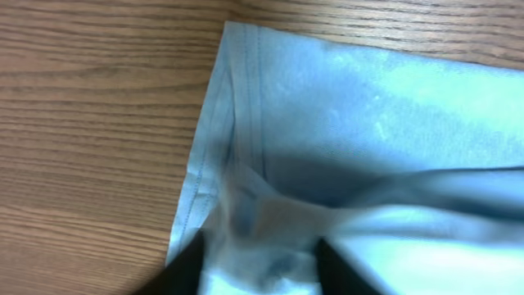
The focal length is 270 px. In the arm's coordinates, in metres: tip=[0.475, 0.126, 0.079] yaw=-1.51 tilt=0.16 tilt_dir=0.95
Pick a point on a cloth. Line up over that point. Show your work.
Cloth: at (366, 134)
Going straight down, the gripper lands at: (276, 159)
Error right in the image ≈ 0.051 m
Error up in the image ≈ 0.019 m
Image right, in the arm's axes = (cos(yaw), sin(yaw)) = (cos(-1.51), sin(-1.51)) = (0.061, -0.998)
Image up, in the arm's axes = (-sin(yaw), cos(yaw)) = (0.998, 0.061)
Move = error right * image right + error up * image up = 0.051 * (0.061, -0.998) + 0.019 * (0.998, 0.061) = (0.022, -0.050) m
New position = tip + move = (0.475, 0.126) + (0.022, -0.050) = (0.497, 0.076) m
Length of the move = sqrt(0.022^2 + (-0.050)^2) = 0.055 m
Already lined up (within 0.02 m)? 0.055 >= 0.02, so no
